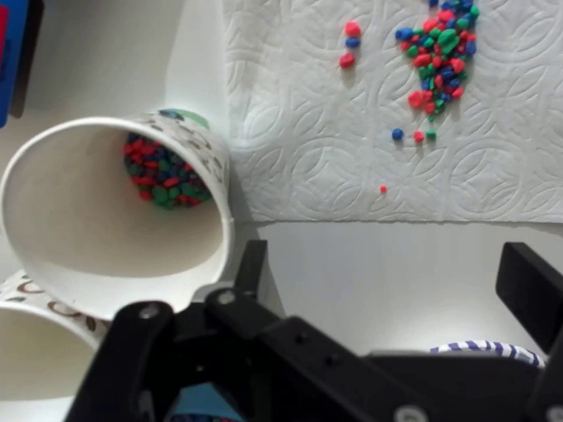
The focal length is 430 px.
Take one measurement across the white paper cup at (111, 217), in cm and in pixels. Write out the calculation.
True size ≈ 8.8 cm
Endpoints: (2, 226), (228, 208)
Size in the image = √((228 - 2)² + (226 - 208)²) = 227 px
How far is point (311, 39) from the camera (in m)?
0.255
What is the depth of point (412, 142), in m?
0.279
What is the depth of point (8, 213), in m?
0.167
